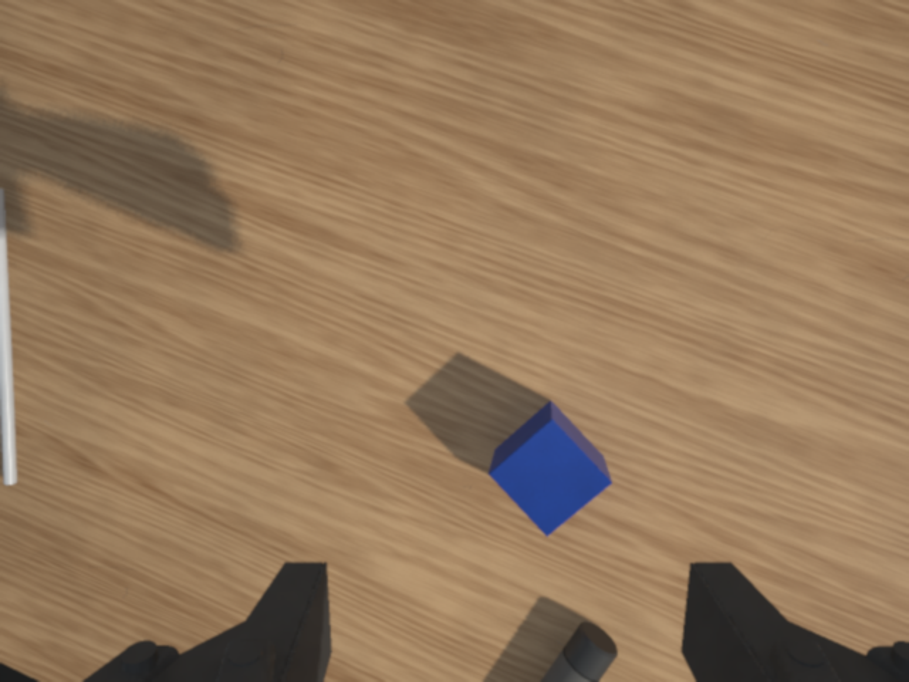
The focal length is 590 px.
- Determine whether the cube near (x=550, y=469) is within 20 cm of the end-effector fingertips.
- Yes.
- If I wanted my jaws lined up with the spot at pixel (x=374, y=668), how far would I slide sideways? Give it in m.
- Roughly 0.046 m left for the spot at pixel (x=374, y=668).
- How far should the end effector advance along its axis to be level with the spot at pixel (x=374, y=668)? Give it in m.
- It's 0.127 m.
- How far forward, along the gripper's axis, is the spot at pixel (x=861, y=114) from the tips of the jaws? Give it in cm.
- 12.6 cm along the approach axis.
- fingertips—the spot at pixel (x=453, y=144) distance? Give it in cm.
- Roughly 17.6 cm.
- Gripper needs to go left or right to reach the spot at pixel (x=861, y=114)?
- For the spot at pixel (x=861, y=114), it's right.
